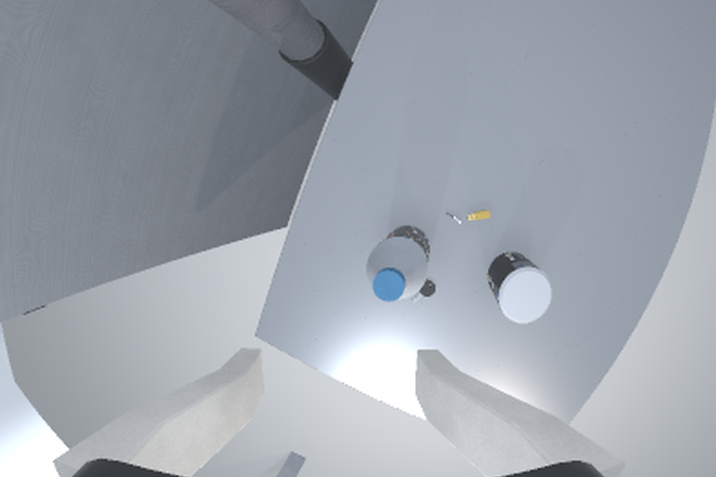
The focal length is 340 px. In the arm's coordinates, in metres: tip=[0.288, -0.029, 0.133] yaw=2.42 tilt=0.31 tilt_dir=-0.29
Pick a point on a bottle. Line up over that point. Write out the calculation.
Bottle: at (399, 259)
Spot straight below the gripper: (392, 275)
Error right in the picture ≈ 0.003 m
Error up in the picture ≈ 0.008 m
Picture right, in the arm's axes = (cos(yaw), sin(yaw)) = (cos(2.42), sin(2.42)) = (-0.751, 0.661)
Picture up, in the arm's axes = (-sin(yaw), cos(yaw)) = (-0.661, -0.751)
Move = error right × picture right + error up × picture up = 0.003 × (-0.751, 0.661) + 0.008 × (-0.661, -0.751) = (-0.008, -0.004) m
Target = tip + move = (0.288, -0.029) + (-0.008, -0.004) = (0.280, -0.033) m
Distance to move = √((-0.008)² + (-0.004)²) = 0.009 m
Lined up before moving (within 0.02 m)? 0.009 < 0.02, so yes
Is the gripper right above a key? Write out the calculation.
Key: at (425, 292)
Spot straight below the gripper: (392, 275)
Error right in the picture ≈ 0.029 m
Error up in the picture ≈ -0.080 m
Picture right, in the arm's axes = (cos(yaw), sin(yaw)) = (cos(2.42), sin(2.42)) = (-0.751, 0.661)
Picture up, in the arm's axes = (-sin(yaw), cos(yaw)) = (-0.661, -0.751)
Move = error right × picture right + error up × picture up = 0.029 × (-0.751, 0.661) + (-0.080) × (-0.661, -0.751) = (0.031, 0.079) m
Target = tip + move = (0.288, -0.029) + (0.031, 0.079) = (0.319, 0.050) m
Distance to move = √(0.031² + 0.079²) = 0.085 m
Lined up (within 0.02 m)? 0.085 ≥ 0.02, so no
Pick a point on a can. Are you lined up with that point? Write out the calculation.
Can: at (520, 286)
Spot straight below the gripper: (392, 275)
Error right in the picture ≈ 0.150 m
Error up in the picture ≈ -0.031 m
Picture right, in the arm's axes = (cos(yaw), sin(yaw)) = (cos(2.42), sin(2.42)) = (-0.751, 0.661)
Picture up, in the arm's axes = (-sin(yaw), cos(yaw)) = (-0.661, -0.751)
Move = error right × picture right + error up × picture up = 0.150 × (-0.751, 0.661) + (-0.031) × (-0.661, -0.751) = (-0.092, 0.122) m
Target = tip + move = (0.288, -0.029) + (-0.092, 0.122) = (0.196, 0.093) m
Distance to move = √((-0.092)² + 0.122²) = 0.153 m
Lined up (within 0.02 m)? 0.153 ≥ 0.02, so no
